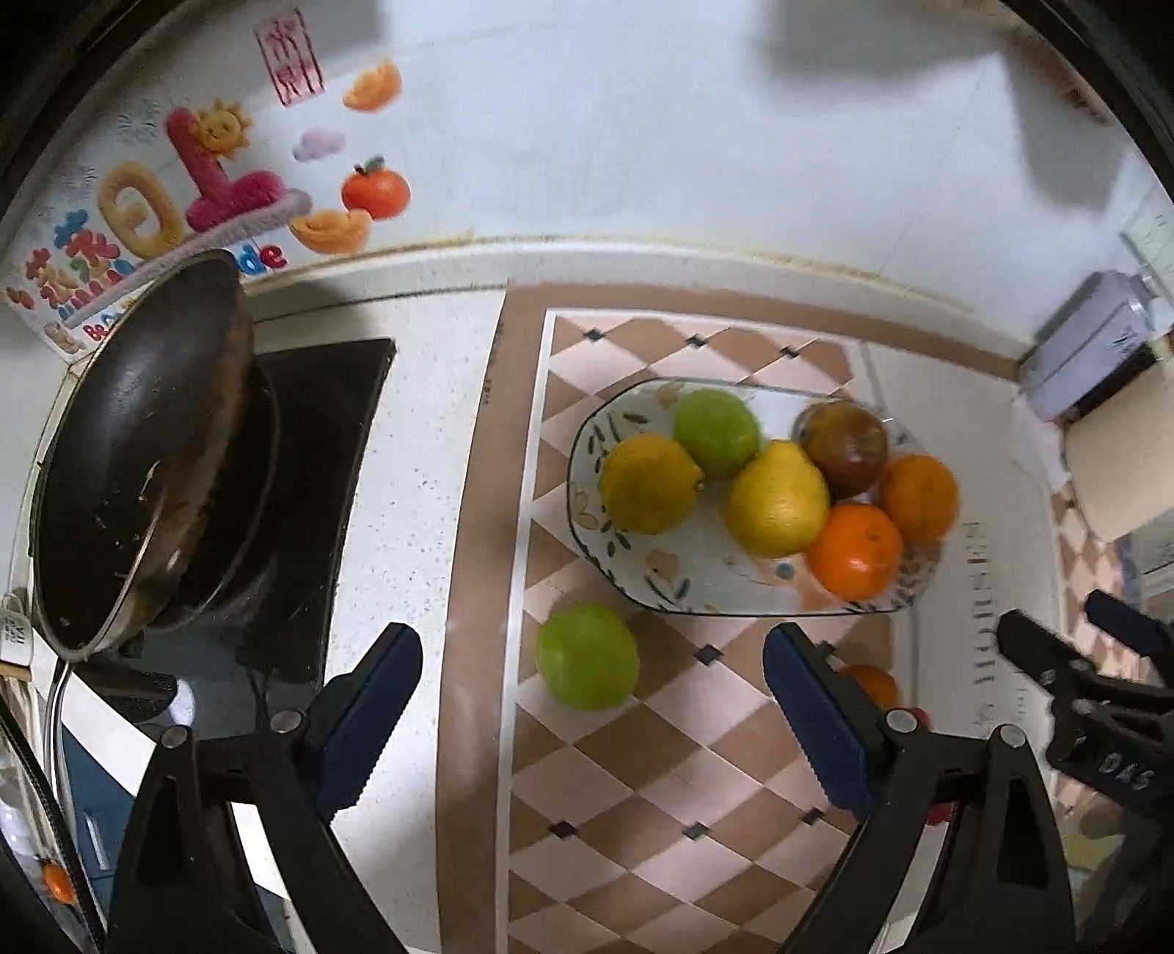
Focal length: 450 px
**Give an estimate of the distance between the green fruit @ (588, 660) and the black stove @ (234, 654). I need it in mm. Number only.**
282

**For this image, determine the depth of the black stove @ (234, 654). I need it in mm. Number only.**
255

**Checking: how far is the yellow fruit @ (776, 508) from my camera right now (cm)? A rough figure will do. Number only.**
23

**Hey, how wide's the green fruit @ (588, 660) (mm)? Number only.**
52

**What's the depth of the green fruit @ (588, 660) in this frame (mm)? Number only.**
218

